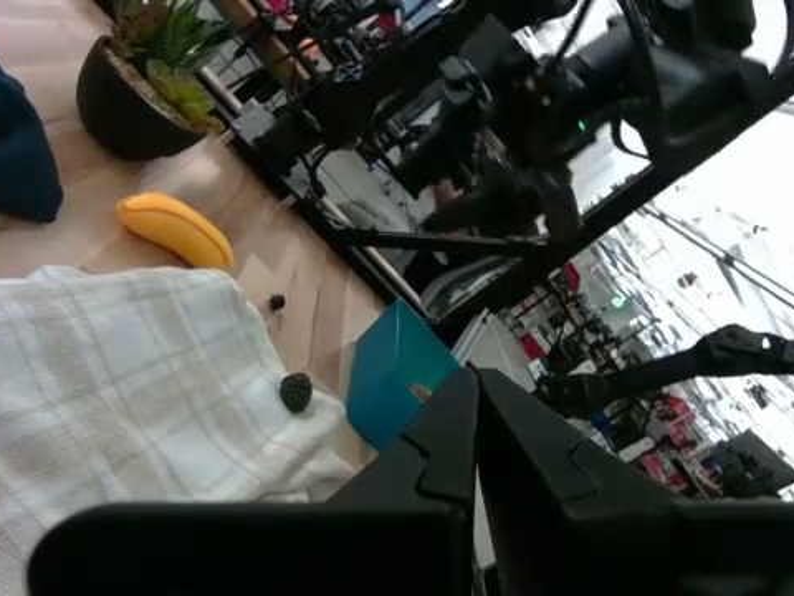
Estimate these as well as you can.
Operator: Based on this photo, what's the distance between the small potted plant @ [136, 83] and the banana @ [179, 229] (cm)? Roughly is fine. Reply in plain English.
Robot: Around 13 cm.
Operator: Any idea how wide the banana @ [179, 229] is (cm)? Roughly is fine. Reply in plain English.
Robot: It measures about 4 cm.
